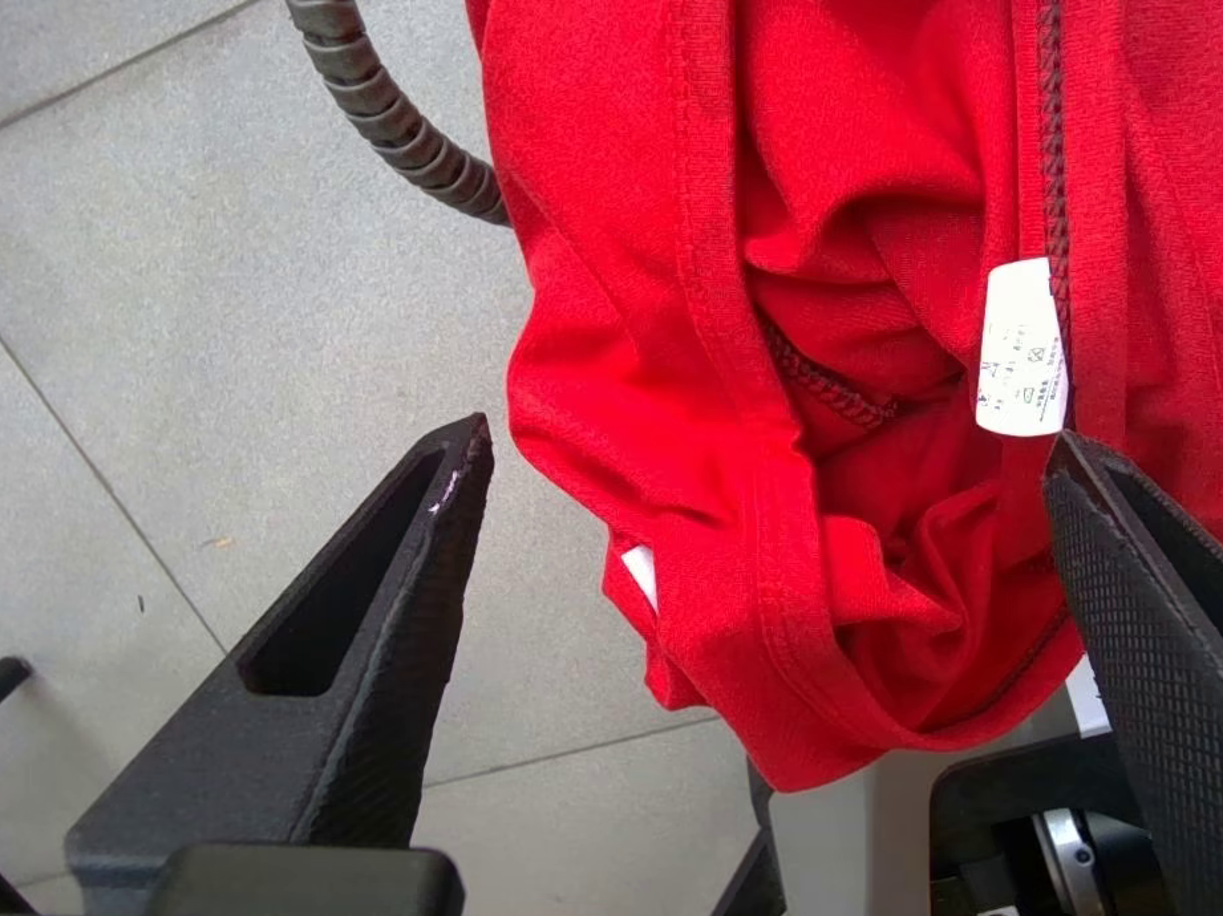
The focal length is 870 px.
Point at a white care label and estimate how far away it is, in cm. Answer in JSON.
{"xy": [1020, 367], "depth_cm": 13.9}
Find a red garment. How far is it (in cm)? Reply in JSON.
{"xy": [766, 154], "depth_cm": 13.8}
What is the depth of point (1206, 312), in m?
0.136
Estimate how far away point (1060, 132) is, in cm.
13.0
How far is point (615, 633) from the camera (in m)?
0.690
